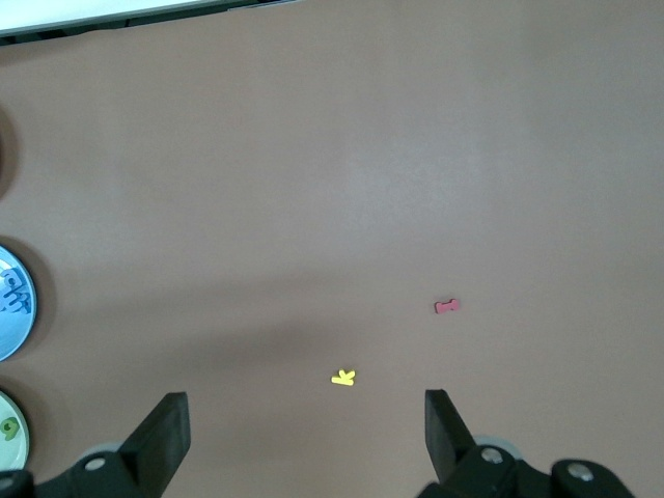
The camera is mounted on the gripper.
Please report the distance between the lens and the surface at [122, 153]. approximately 23.4 in
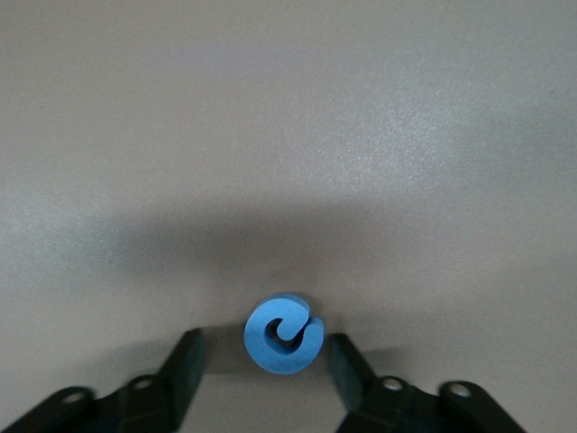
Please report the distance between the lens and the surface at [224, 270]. approximately 5.7 in
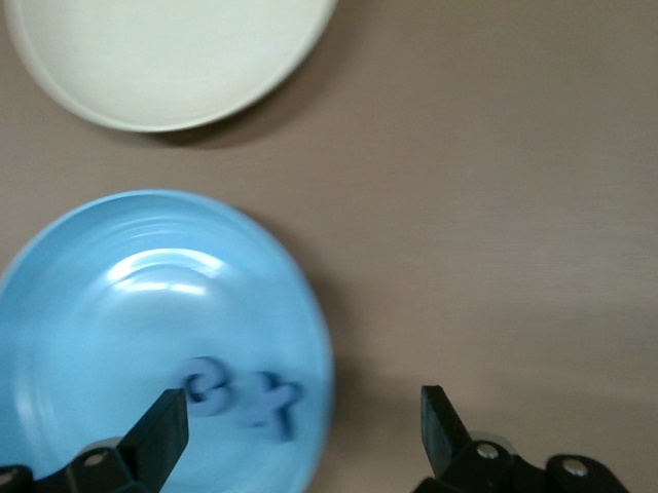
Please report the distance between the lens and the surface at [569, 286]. approximately 8.1 in
